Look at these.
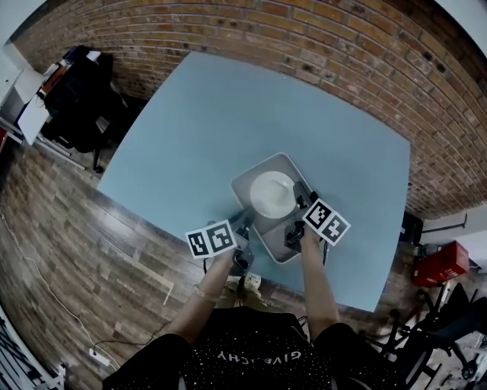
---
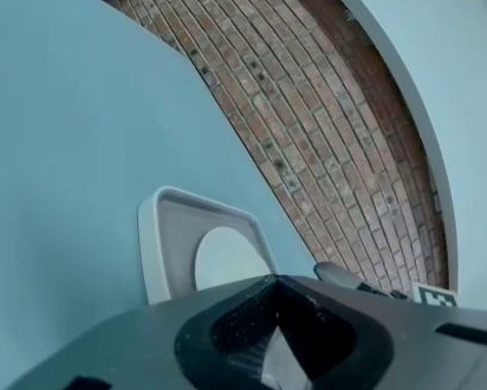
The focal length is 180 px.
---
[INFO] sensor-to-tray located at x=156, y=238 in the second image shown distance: 15.5 cm.
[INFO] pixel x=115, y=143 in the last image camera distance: 19.0 cm.
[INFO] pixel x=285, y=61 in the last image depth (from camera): 60.0 cm.
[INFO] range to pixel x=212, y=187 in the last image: 34.2 cm.
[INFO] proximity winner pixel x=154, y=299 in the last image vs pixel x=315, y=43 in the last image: Pixel x=154, y=299 in the last image.
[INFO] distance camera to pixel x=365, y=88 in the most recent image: 54.7 cm.
